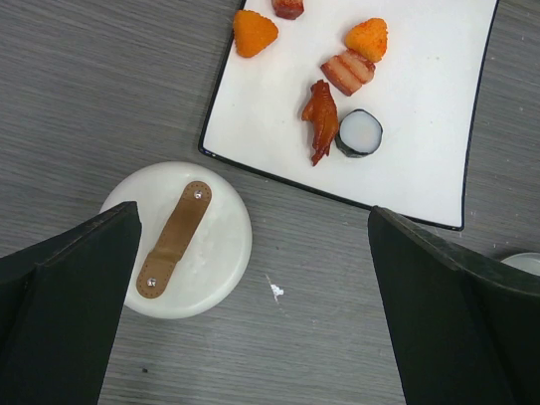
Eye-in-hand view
Prompt: Compute the distance along the gripper's forward axis from the finger tips to the round lid at [211, 268]. [meters] Leave out the unit.
Response: 0.03

Prompt: Compute the distance along the gripper's forward axis from the finger tips to the glossy square plate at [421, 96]. [meters] Leave out the unit.
Response: 0.17

Prompt: Which side of the fingers is the round lid at [211, 268] on, and how far over in meters? Leave out the unit. Count right as positive.
Response: -0.03

Prompt: I'm aiming for the glossy square plate: left or right from here?
Response: right

